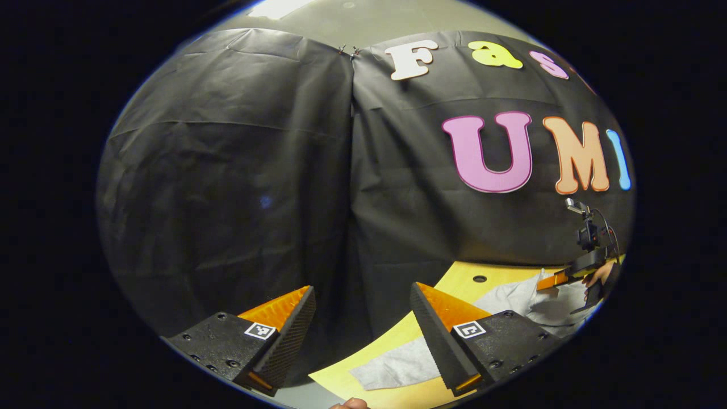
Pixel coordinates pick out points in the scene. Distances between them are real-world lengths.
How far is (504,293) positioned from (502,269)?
0.188m

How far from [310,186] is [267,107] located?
1.014 feet

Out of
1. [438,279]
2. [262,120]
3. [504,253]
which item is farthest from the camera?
[438,279]

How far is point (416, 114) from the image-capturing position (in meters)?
0.577

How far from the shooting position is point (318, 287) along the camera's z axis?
21.46 inches

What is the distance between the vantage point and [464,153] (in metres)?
0.522

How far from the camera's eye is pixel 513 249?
47.6cm

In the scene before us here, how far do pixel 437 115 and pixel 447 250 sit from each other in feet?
1.916

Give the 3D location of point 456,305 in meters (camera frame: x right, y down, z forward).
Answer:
(0.062, 0.075, 0.093)

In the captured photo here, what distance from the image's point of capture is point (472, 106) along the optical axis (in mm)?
454

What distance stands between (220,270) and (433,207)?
27.72 inches

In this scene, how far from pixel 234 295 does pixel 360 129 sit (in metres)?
0.778

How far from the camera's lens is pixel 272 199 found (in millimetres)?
431

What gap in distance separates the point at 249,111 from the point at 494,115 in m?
0.757

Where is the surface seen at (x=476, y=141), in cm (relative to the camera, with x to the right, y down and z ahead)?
(37.7, -24.5, 48.5)

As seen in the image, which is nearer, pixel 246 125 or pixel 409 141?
pixel 246 125

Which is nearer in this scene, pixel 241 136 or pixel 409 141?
pixel 241 136

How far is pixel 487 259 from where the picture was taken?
0.558 metres

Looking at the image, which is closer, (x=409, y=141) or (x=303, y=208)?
(x=303, y=208)

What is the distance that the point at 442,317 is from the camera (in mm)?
82

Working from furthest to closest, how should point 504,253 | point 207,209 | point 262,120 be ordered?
1. point 504,253
2. point 262,120
3. point 207,209

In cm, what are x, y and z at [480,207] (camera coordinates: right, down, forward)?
(40.3, 0.5, 53.6)

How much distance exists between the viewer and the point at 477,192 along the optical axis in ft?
1.734
